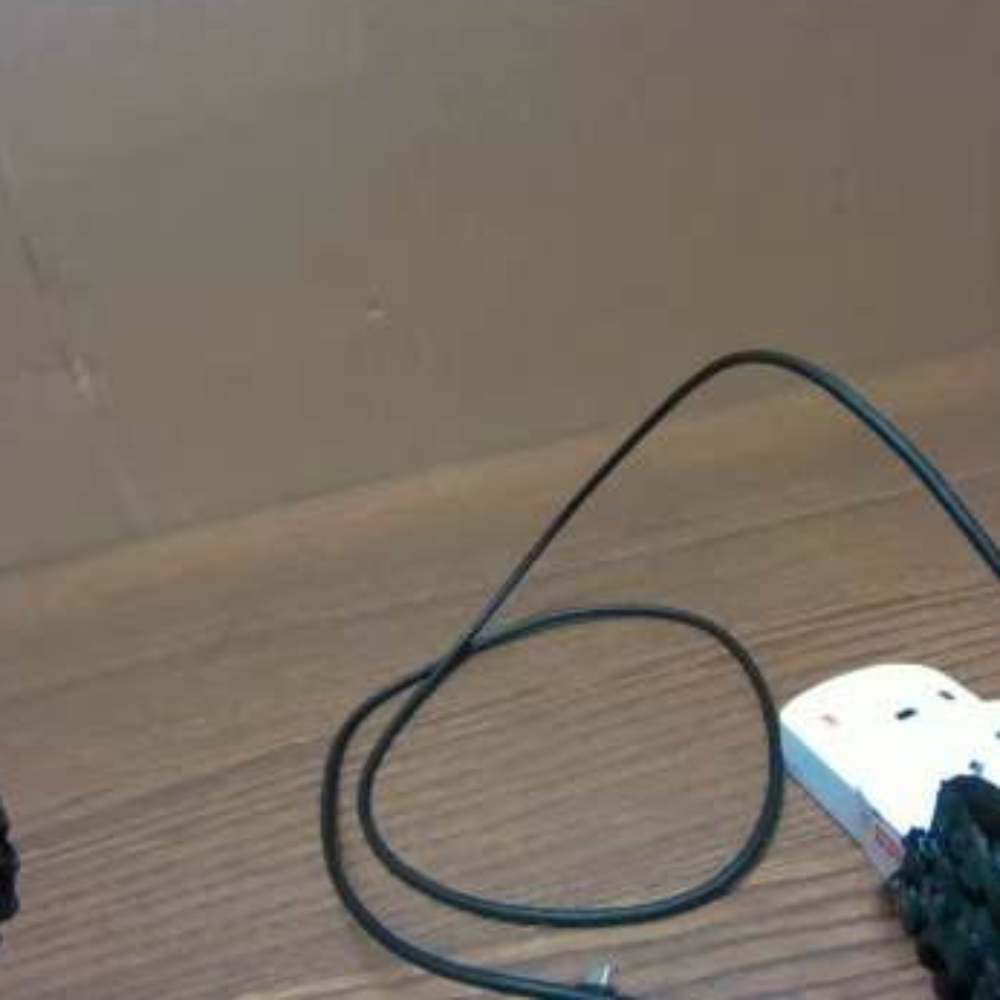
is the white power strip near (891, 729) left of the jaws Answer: no
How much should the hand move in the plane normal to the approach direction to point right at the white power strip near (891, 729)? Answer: right 13.8 cm / down 13.5 cm
